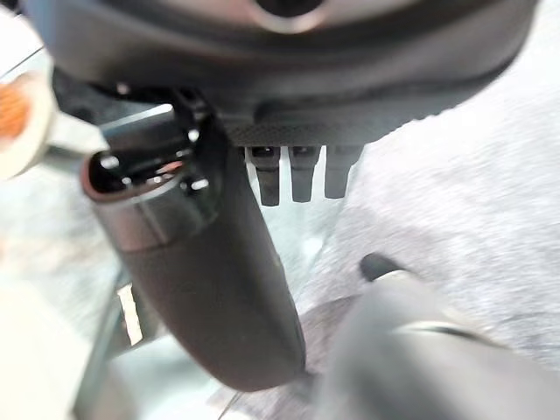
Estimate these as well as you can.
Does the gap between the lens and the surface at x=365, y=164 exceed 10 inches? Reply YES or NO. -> YES
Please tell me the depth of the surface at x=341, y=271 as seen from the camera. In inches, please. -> That's 22.9 inches.
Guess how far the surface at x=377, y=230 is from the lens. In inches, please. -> Around 22.8 inches.
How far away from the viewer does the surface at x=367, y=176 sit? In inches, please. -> Estimated at 23.5 inches.
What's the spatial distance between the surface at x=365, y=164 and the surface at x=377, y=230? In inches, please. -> Best guess: 6.0 inches.
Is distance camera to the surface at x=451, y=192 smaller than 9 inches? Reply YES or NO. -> NO
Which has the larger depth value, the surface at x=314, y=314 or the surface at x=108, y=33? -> Looks like the surface at x=314, y=314.
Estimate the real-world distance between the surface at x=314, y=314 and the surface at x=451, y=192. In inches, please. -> 15.4 inches
